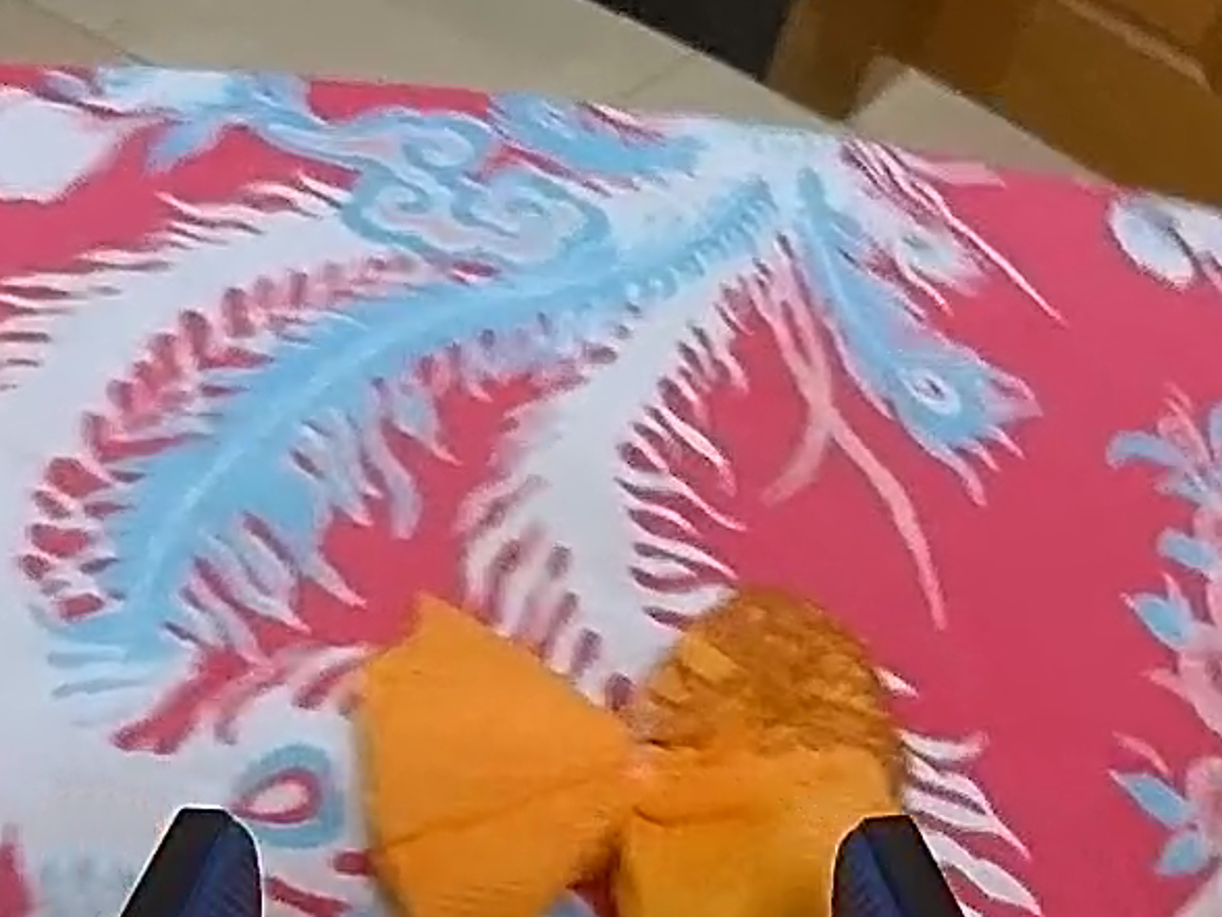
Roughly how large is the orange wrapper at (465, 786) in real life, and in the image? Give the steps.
Real span ≈ 3.5 cm
Opposite edges: (378, 884), (565, 677)
Span in pixels = √((565 - 378)² + (884 - 677)²) = 279 px
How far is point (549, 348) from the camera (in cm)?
22.4
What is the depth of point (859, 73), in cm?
134.3
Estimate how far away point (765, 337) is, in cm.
23.8
